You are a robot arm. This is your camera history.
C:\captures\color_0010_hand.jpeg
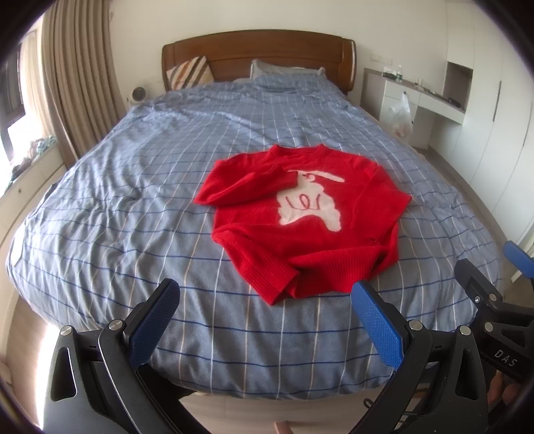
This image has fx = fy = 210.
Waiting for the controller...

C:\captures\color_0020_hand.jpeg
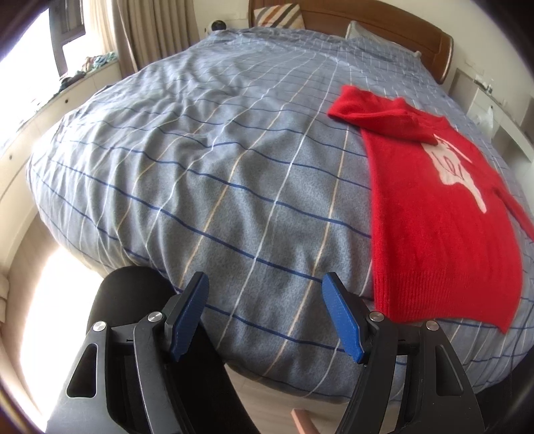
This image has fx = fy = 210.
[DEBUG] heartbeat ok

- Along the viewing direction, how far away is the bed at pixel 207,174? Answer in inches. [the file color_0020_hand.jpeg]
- 7.3 inches.
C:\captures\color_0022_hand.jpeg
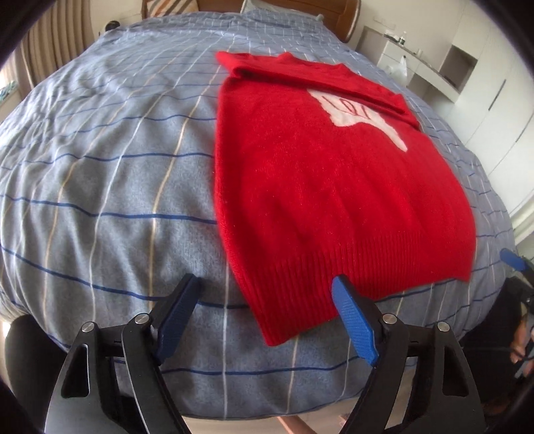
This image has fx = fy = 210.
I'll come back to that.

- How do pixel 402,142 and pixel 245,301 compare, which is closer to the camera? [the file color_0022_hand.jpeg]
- That would be pixel 245,301.
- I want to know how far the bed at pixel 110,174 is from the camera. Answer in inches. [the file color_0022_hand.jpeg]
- I'd say 4.8 inches.
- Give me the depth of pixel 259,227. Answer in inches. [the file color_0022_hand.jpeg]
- Estimated at 4.7 inches.
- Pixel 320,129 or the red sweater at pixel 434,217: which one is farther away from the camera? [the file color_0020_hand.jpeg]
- It would be pixel 320,129.
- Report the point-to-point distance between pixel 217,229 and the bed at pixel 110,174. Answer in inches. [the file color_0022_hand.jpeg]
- I get 3.9 inches.
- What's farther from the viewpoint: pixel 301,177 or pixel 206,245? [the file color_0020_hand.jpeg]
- Pixel 301,177 is the more distant one.
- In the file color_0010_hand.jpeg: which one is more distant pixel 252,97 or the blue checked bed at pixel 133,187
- Pixel 252,97 is further away.
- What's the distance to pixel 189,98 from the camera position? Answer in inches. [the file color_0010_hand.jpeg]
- Depth: 43.2 inches.
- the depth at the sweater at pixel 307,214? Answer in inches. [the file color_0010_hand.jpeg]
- 14.3 inches, roughly.
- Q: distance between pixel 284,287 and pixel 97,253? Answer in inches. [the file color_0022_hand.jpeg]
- I get 4.8 inches.
